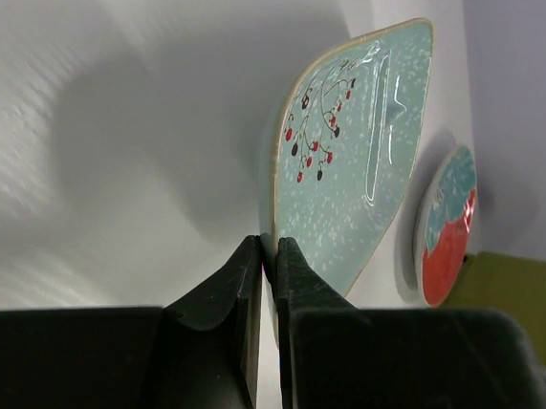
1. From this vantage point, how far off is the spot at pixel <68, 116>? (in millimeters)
About 139 mm.
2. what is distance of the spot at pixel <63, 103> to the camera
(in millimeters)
About 137 mm.
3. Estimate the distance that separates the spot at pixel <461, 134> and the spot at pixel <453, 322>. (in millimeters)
About 580 mm.
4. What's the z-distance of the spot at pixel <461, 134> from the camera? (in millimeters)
About 537 mm.
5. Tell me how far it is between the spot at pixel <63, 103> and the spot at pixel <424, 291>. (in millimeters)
About 430 mm.
